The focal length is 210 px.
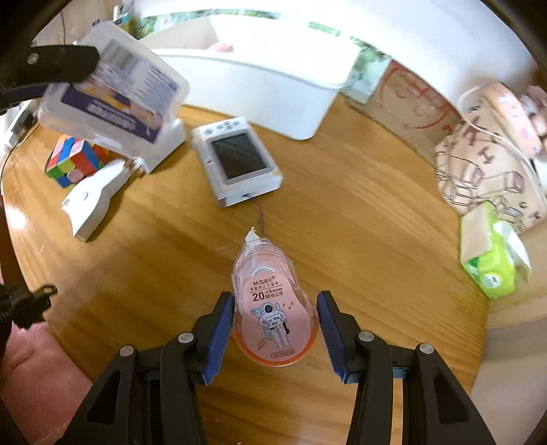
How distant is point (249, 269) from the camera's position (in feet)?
0.393

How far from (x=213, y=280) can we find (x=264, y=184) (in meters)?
0.091

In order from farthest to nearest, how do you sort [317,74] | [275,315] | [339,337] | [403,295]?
[403,295], [317,74], [275,315], [339,337]

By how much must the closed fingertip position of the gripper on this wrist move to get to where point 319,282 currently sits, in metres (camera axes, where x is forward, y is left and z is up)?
(0.053, -0.037, 0.001)

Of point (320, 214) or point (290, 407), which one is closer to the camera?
point (290, 407)

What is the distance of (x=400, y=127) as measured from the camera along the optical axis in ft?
0.917

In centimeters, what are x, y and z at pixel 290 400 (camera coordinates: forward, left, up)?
(14.6, -1.2, -13.8)

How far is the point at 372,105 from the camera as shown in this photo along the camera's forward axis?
283 millimetres

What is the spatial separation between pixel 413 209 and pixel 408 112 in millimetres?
213

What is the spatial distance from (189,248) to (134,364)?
0.415 ft

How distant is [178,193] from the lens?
0.186m

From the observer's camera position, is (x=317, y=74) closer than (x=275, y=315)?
No

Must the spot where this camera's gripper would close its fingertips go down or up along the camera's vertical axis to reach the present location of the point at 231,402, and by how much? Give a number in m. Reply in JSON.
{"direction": "down", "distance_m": 0.099}

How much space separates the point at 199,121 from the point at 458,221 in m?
0.402

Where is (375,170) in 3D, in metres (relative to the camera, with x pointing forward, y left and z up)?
(0.235, -0.125, 0.089)

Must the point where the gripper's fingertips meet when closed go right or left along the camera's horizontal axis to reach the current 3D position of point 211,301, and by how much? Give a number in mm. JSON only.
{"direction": "left", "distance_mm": 55}

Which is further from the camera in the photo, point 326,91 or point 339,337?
point 326,91

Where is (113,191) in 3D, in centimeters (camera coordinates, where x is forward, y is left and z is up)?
(16.4, 16.7, 5.1)

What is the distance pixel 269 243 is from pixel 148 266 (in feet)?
0.372

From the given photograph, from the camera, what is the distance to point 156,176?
187 millimetres

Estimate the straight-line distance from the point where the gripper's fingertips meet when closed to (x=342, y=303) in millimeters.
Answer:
80

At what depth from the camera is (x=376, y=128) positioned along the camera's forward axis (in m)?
0.265

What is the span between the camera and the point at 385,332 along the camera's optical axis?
0.177 meters

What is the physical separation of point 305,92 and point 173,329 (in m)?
0.228

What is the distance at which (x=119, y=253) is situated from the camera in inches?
6.26

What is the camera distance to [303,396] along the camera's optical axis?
5.87 inches

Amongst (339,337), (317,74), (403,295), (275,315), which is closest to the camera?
(339,337)
